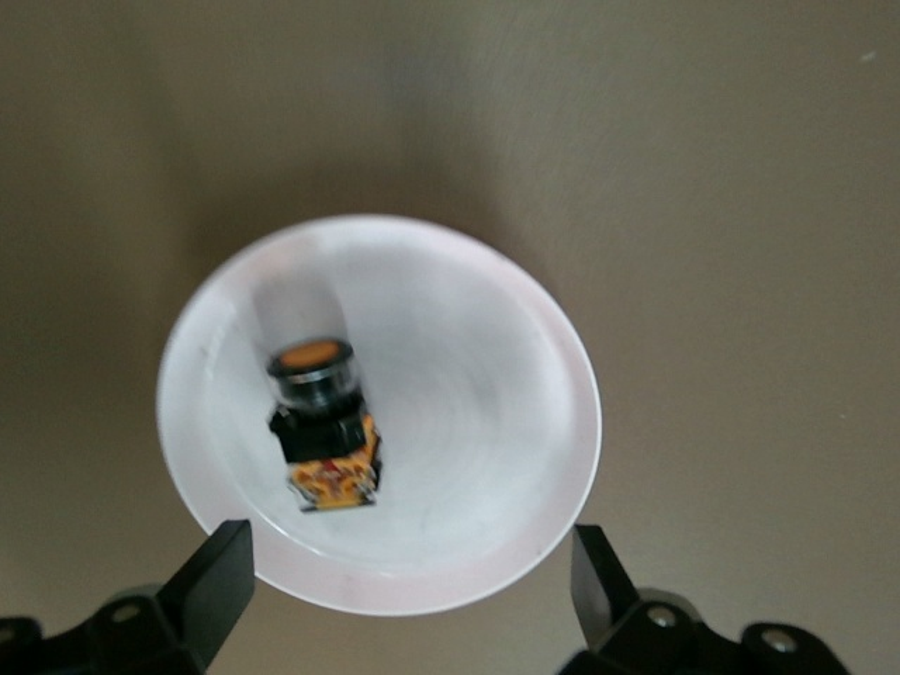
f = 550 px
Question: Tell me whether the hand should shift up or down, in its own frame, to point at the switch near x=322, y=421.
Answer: up

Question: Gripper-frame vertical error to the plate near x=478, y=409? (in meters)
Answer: 0.020 meters up

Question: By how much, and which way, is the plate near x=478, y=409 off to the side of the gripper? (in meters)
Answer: 0.023 meters right

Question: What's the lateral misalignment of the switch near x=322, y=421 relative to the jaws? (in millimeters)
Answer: 39 millimeters left

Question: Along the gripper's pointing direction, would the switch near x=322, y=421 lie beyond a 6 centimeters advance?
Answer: no

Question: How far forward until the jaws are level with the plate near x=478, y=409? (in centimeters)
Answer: approx. 7.7 centimeters

